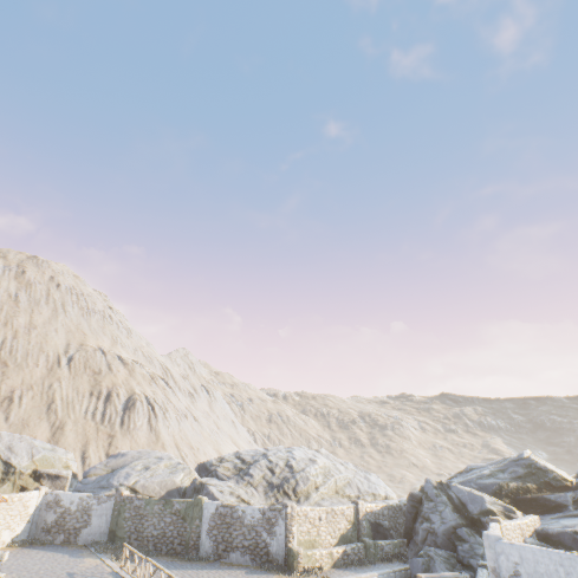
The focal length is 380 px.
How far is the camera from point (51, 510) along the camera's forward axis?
26830 mm

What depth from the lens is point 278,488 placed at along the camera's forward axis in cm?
3111

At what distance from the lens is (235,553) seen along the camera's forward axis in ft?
77.3

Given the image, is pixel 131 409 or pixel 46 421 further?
pixel 131 409

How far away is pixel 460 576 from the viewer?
11241mm

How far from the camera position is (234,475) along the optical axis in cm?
3293

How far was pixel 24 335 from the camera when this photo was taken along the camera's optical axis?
63.5 meters

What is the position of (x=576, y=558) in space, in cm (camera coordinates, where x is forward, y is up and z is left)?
(1490, -972, -1035)

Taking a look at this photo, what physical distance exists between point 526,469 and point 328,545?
641 inches

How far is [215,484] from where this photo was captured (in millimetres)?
29173

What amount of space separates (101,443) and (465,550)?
4372cm

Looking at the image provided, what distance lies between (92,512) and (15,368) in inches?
1586

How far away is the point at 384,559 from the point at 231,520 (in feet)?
33.6

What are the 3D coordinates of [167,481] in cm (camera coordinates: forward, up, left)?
(2978, -1480, 953)

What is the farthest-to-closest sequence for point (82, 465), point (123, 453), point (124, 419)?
point (124, 419), point (82, 465), point (123, 453)

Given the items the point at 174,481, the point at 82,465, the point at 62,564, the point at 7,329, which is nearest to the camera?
the point at 62,564

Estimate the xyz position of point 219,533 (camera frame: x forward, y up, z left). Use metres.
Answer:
(24.23, -15.07, 4.43)

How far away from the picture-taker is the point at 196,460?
185ft

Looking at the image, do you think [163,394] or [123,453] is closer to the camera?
[123,453]

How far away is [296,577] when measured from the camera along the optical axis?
21.3m

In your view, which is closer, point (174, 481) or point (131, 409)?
point (174, 481)

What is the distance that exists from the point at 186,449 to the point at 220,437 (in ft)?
62.2

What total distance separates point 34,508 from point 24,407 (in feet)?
95.7
